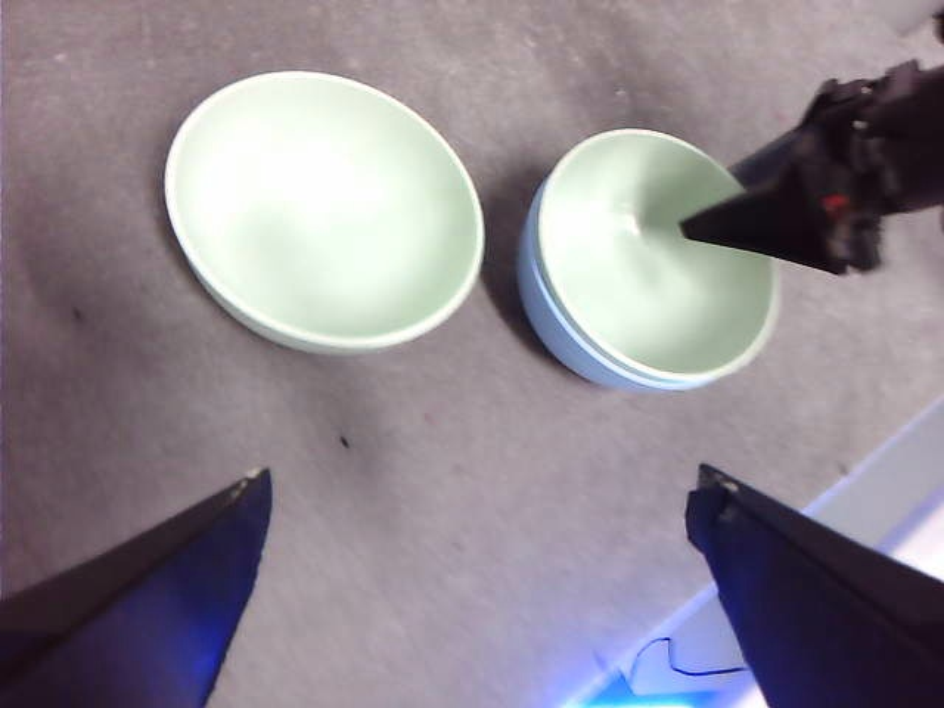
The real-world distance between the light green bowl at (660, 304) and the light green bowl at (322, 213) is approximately 20.1 centimeters.
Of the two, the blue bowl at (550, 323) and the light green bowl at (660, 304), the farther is the light green bowl.
